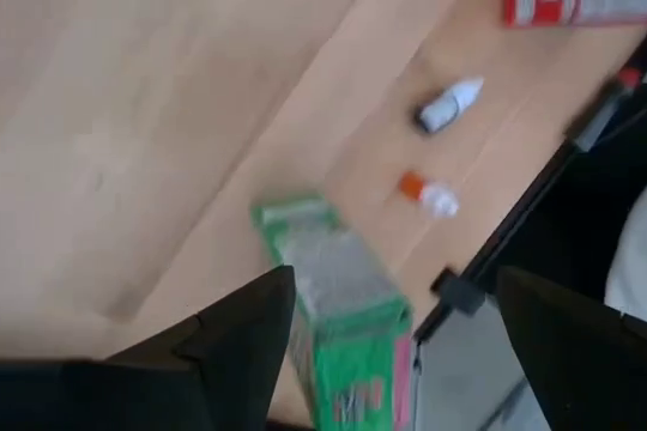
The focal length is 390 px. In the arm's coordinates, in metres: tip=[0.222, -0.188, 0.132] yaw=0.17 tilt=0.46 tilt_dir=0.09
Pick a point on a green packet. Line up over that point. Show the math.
Green packet: pixel (351, 325)
Spot straight below the gripper: (275, 172)
Gap right in the picture ≈ -0.005 m, ignoring height (the point only appears right of the landing spot because of the viewpoint)
Gap up in the picture ≈ -0.027 m
Picture right, in the arm's axes = (cos(yaw), sin(yaw)) = (cos(0.17), sin(0.17)) = (0.986, 0.169)
Picture up, in the arm's axes = (-sin(yaw), cos(yaw)) = (-0.169, 0.986)
Move = gap right * picture right + gap up * picture up = -0.005 * (0.986, 0.169) + (-0.027) * (-0.169, 0.986) = (0.000, -0.027) m
Target = tip + move = (0.222, -0.188) + (0.000, -0.027) = (0.222, -0.215) m
Distance to move = sqrt(0.000^2 + (-0.027)^2) = 0.027 m
Lined up before moving (within 0.02 m)? 0.027 >= 0.02, so no
